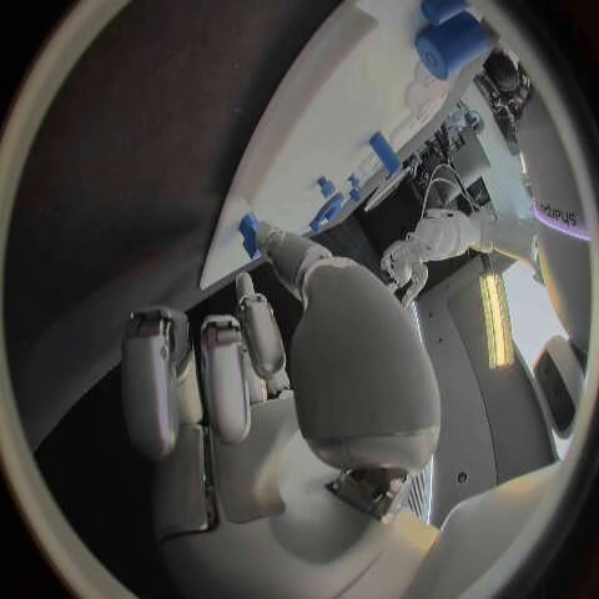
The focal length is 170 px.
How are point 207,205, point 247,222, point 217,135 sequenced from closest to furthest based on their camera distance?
point 217,135 → point 207,205 → point 247,222

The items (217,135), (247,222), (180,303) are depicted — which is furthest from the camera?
(180,303)

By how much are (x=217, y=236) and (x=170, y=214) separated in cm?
4.7

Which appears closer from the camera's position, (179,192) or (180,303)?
(179,192)

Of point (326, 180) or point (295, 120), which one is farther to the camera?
point (326, 180)

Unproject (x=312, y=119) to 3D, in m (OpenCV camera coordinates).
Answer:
(0.009, -0.074, 0.067)

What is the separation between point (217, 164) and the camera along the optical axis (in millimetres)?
74

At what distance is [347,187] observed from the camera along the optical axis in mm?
285

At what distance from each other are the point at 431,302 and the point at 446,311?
367mm

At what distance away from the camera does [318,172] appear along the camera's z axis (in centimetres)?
12.5

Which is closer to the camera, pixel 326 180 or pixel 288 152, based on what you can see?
pixel 288 152

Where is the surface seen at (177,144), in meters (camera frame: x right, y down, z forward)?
(-0.049, -0.053, 0.049)

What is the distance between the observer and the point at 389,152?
124 millimetres

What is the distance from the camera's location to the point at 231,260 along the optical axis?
0.587 ft

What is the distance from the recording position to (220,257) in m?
0.15

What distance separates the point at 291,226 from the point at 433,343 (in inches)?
84.49

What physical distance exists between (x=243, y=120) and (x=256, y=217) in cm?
7.1

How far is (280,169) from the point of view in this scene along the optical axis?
8.7cm

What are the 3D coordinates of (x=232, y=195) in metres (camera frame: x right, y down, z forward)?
(-0.040, -0.055, 0.097)

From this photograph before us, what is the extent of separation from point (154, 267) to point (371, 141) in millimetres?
208

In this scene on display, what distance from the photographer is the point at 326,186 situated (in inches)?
5.20

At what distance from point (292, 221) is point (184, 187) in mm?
171

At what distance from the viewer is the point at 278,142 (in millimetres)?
71
